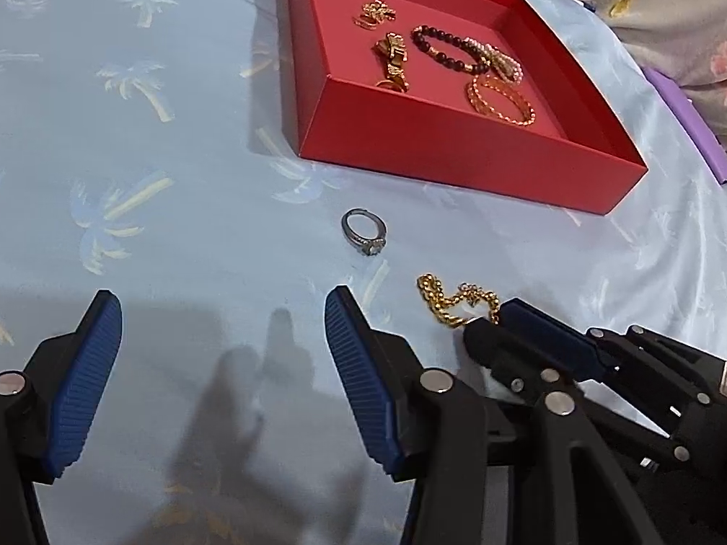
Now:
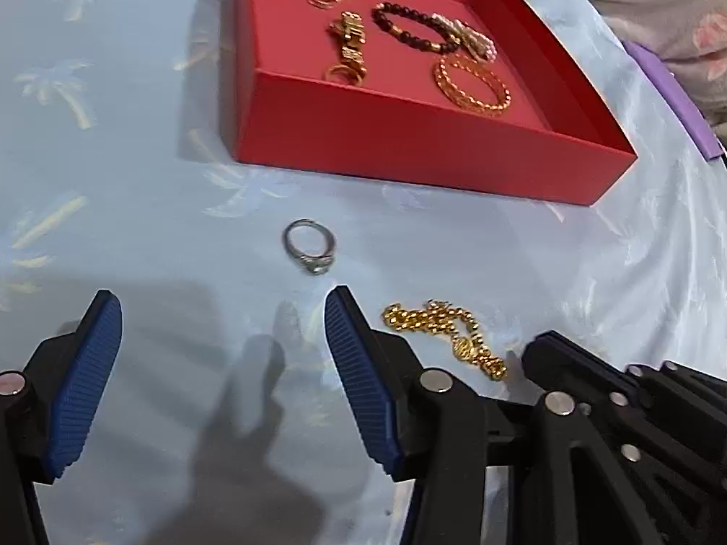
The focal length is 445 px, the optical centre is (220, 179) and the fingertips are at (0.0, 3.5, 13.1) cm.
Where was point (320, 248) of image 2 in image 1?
[374, 233]
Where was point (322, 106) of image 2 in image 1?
[379, 111]
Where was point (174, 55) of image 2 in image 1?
[240, 63]
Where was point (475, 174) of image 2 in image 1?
[503, 180]
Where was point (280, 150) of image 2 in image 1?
[338, 148]
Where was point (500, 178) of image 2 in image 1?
[524, 184]
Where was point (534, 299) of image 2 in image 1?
[550, 290]
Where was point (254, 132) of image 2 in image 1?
[317, 131]
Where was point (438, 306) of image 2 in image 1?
[469, 288]
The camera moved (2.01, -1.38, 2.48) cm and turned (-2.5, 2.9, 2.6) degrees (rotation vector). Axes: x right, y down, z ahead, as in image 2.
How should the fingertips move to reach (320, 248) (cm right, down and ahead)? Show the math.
Match in image 1: (374, 233)
Lens distortion: small
Without the rotation = (374, 233) rotated by (2.5, -2.9, -2.6) degrees = (350, 206)
Disparity in y = 206 - 248 = -42 px
Pixels from centre = 206 - 179 = 27 px
Depth = (focal length · move down - pixels from centre · move ahead) / disparity = (445 · (-1.38) - 27 · 2.48) / (-42) = (-614.1 - 66.96) / (-42) = -681.06 / (-42) = 16.2 cm
Right of the camera ≈ 3.8 cm
Down from the camera ≈ 2.6 cm
Offset = (right, down, depth) - fingertips = (3.8, 2.6, 16.2) - (0.0, 3.5, 13.1) = (3.8, -0.9, 3.1) cm
Between the fingers? no
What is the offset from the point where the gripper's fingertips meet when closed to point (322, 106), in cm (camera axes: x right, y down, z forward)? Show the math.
Match in image 1: (379, 111)
Lens distortion: too large to triangulate
Estimated depth ≈ 16.3 cm
Right of the camera = (x - centre x) · depth / focal length = (322 - 220) · 16.3 / 445 = 3.7 cm
Down from the camera = (y - centre y) · depth / focal length = (106 - 179) · 16.3 / 445 = -2.7 cm
Offset = (right, down, depth) - fingertips = (3.7, -2.7, 16.3) - (0.0, 3.5, 13.1) = (3.7, -6.2, 3.2) cm
Between the fingers? no
